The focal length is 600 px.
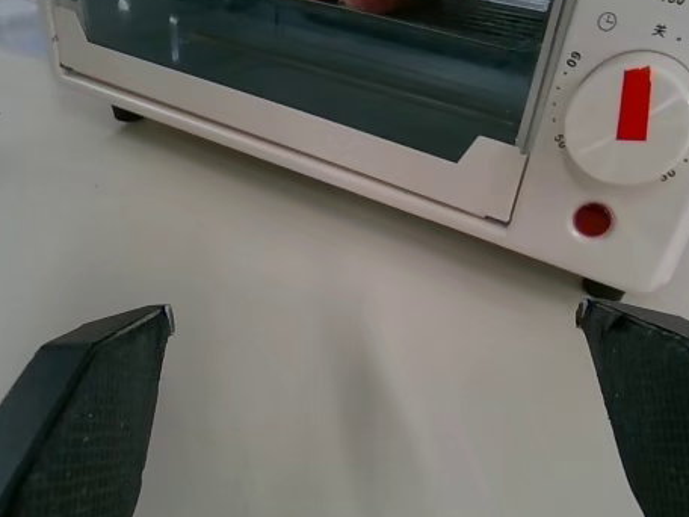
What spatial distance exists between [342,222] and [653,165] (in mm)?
143

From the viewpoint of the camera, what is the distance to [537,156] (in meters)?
0.22

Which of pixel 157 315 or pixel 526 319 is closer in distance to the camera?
pixel 157 315

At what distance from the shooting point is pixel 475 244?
28.3 centimetres

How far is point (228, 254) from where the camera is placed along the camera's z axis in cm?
26.5

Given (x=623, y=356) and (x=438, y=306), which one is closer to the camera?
(x=623, y=356)

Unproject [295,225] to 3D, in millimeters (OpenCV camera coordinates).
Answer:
(-23, -15, 289)

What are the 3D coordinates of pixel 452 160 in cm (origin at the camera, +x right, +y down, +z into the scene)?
(4.3, -3.8, 23.8)

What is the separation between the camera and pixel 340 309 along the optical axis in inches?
9.38

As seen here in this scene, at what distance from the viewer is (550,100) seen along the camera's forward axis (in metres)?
0.21

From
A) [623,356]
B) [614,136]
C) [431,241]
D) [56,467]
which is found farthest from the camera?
[431,241]

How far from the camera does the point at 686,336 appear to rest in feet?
0.25

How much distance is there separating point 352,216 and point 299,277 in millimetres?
58

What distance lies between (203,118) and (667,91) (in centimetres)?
20.7

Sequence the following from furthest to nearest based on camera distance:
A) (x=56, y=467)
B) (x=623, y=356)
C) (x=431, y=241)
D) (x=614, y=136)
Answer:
(x=431, y=241)
(x=614, y=136)
(x=623, y=356)
(x=56, y=467)

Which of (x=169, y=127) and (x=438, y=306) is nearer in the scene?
(x=438, y=306)

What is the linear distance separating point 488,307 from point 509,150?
0.07 m

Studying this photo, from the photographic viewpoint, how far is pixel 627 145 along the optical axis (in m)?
0.20

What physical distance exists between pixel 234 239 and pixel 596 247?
0.15 m

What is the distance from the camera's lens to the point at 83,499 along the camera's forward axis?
0.220 ft

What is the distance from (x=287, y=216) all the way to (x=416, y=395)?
0.420ft

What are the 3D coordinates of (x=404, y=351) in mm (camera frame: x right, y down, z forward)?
(22, 35, 220)

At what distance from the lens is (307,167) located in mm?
272
